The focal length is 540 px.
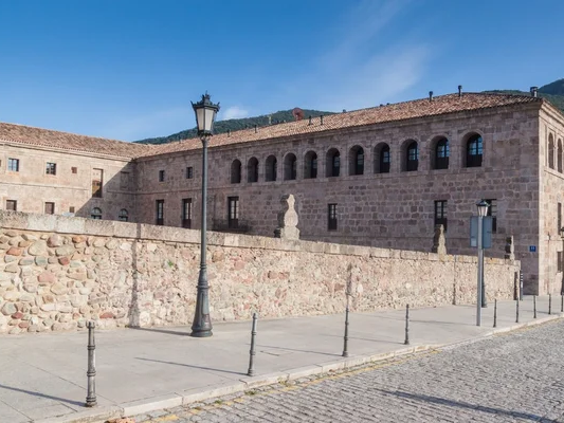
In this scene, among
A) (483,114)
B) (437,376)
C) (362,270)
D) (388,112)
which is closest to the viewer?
(437,376)

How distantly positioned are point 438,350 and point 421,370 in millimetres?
2104

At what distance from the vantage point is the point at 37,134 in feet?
131

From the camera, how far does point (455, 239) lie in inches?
1065

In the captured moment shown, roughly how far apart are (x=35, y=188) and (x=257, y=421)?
3792 centimetres

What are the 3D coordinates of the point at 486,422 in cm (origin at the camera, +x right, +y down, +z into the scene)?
(201, 208, 529)

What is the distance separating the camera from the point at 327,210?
3210 centimetres

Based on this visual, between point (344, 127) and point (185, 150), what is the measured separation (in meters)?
13.7

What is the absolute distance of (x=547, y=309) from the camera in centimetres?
1883

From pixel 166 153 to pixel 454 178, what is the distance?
2255 cm

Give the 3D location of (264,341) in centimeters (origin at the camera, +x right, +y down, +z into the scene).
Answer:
(-30, 219, 913)

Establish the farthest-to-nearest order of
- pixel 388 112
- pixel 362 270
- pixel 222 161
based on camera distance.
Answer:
pixel 222 161 → pixel 388 112 → pixel 362 270

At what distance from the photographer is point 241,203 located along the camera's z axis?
1435 inches

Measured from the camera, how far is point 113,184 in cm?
4294

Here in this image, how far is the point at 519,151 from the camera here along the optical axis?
25.3 m

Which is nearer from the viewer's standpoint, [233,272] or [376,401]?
[376,401]

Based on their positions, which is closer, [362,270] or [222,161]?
[362,270]

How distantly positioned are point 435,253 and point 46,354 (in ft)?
47.3

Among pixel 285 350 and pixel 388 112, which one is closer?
pixel 285 350

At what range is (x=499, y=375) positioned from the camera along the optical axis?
7538mm

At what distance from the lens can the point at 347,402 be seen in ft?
19.1

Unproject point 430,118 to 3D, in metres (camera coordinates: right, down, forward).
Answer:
(7.66, -4.79, 27.80)

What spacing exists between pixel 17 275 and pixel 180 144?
1380 inches
